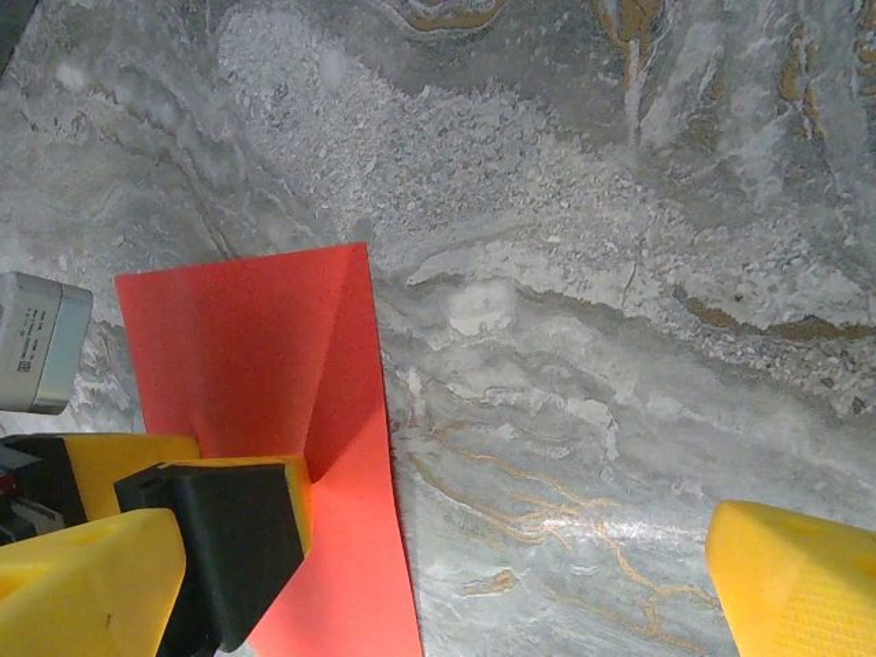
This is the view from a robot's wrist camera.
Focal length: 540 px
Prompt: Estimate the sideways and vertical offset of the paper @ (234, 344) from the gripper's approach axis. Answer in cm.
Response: Left 9.2 centimeters / down 3.6 centimeters

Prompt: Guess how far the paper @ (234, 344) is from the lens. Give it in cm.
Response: Around 23.8 centimeters

